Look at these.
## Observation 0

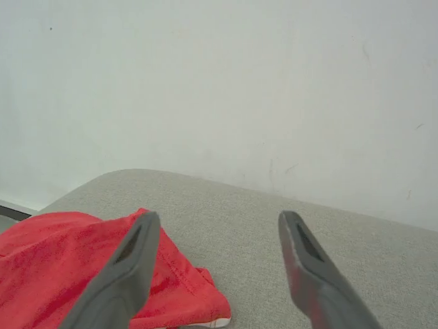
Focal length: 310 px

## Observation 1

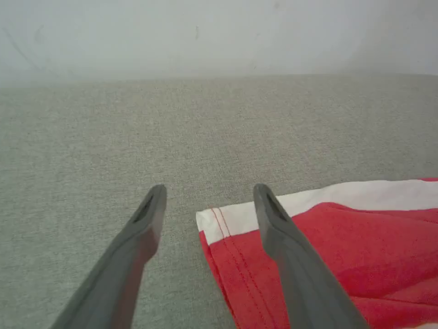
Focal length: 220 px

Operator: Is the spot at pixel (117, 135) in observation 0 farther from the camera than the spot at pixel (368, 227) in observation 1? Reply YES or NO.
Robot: YES
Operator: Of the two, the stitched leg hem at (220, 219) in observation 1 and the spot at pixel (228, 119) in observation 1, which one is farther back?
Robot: spot at pixel (228, 119) in observation 1
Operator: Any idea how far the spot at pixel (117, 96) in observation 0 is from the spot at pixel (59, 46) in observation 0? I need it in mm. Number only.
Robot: 164
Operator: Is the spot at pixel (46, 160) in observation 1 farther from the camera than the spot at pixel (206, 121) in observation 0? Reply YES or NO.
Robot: NO
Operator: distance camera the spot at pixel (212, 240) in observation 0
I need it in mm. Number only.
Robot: 348
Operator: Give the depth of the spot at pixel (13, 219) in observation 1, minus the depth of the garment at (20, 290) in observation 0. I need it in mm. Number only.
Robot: -82
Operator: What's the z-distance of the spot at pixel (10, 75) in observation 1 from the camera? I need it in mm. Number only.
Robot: 337
